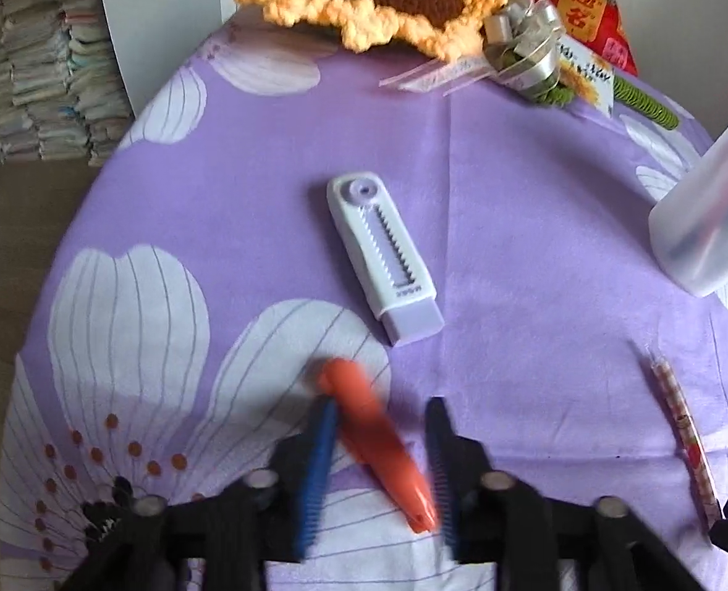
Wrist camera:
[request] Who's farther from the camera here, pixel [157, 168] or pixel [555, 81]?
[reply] Pixel [555, 81] is further away.
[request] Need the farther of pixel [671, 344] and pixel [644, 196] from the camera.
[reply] The more distant is pixel [644, 196].
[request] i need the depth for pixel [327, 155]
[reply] Looks like 181 millimetres.
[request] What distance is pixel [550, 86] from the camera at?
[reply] The camera is 204 millimetres from pixel [550, 86].
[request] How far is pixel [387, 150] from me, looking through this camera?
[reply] It's about 187 millimetres away.
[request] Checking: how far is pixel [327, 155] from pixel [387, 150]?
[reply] I get 31 millimetres.
